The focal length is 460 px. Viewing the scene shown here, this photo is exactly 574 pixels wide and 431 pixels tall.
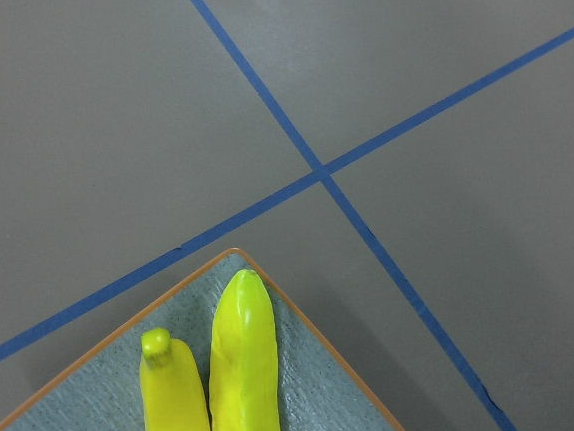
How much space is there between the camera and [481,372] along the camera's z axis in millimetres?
355

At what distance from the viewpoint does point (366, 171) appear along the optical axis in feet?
1.322

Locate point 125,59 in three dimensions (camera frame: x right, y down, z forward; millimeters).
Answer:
(-142, -137, 409)

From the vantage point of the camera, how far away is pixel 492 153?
428 millimetres

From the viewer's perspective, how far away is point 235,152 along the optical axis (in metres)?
0.392

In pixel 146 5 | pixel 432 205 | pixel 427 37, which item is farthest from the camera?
pixel 427 37

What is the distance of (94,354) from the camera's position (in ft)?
0.875

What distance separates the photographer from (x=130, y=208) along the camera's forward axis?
1.186 feet

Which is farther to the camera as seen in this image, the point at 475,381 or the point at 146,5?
the point at 146,5

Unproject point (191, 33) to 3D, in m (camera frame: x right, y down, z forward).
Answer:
(-0.088, -0.167, 0.429)

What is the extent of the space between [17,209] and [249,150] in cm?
18.6

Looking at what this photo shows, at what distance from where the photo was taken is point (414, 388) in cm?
34.3

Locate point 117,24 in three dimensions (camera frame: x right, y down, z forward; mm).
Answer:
(-153, -173, 421)

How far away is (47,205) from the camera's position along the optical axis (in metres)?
0.353

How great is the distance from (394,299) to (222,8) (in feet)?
1.018

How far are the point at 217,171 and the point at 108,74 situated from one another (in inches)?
5.13

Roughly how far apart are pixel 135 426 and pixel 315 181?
22.7 centimetres

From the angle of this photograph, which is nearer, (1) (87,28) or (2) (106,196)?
(2) (106,196)

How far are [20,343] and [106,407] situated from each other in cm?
9.8

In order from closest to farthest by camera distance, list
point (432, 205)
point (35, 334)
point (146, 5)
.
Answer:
point (35, 334), point (432, 205), point (146, 5)

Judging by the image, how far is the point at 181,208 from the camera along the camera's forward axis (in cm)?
36.7

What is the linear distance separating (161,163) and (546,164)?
1.135 feet

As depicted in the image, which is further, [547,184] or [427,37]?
[427,37]
